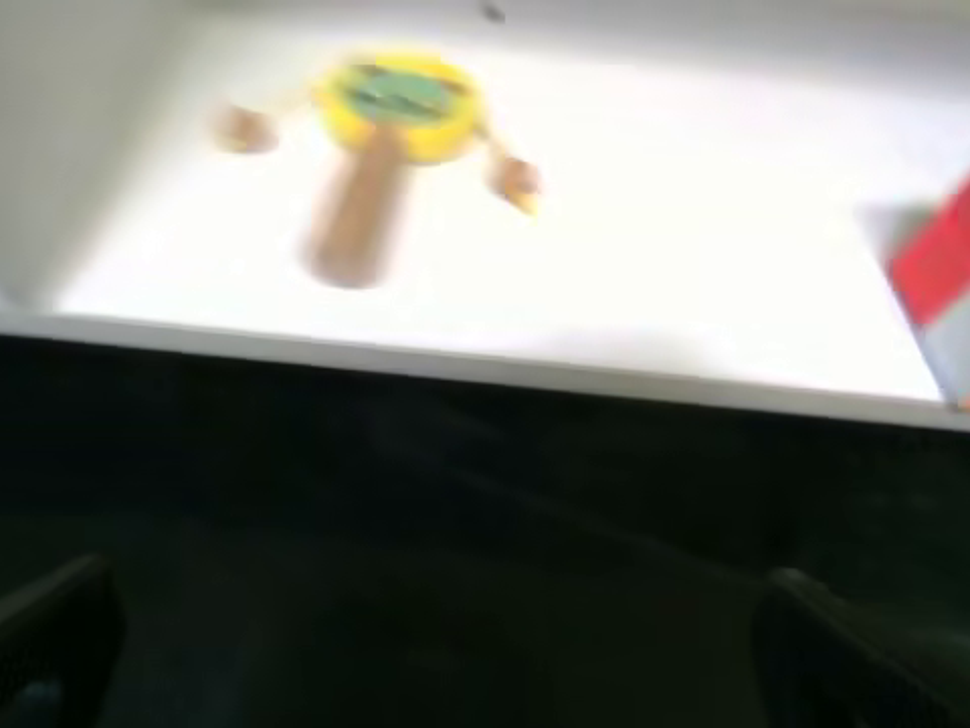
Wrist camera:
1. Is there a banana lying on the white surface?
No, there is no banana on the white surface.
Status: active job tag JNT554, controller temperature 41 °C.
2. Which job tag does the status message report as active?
JNT554
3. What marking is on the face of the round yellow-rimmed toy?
A green patch with dark markings
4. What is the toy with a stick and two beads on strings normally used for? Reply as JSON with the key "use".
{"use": "making a rattling drum sound when twirled"}
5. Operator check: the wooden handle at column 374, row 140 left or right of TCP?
left
